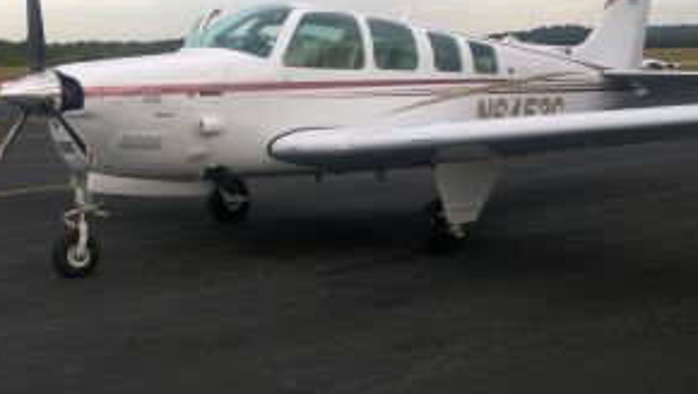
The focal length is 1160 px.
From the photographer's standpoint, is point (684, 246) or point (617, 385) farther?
point (684, 246)

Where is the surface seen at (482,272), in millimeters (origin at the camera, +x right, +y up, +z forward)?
(1122, -634, 9707)

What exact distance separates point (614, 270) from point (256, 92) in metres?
3.59

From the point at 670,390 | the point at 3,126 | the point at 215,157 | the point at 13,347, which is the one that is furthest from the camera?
the point at 3,126

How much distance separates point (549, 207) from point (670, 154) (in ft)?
22.2

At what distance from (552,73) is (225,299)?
256 inches

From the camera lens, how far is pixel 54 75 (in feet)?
31.4

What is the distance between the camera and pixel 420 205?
45.0 feet

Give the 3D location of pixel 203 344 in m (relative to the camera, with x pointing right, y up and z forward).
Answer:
(-0.93, -0.94, 7.50)

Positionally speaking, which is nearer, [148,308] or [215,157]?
[148,308]

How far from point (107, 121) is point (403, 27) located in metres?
3.52

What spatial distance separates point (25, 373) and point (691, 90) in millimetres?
10659

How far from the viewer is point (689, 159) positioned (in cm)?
1846

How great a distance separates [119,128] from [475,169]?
319 centimetres

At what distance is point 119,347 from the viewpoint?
24.5 ft

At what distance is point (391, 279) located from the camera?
9.48 m

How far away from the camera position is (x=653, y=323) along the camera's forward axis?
7851 millimetres

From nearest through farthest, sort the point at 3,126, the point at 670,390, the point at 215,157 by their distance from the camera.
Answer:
the point at 670,390, the point at 215,157, the point at 3,126

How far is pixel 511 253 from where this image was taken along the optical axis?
34.7 ft

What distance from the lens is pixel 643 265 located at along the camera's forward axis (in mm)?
9871

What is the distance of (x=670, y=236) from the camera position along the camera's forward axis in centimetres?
1129

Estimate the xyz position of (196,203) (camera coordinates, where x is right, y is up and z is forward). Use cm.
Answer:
(-183, -7, 1402)
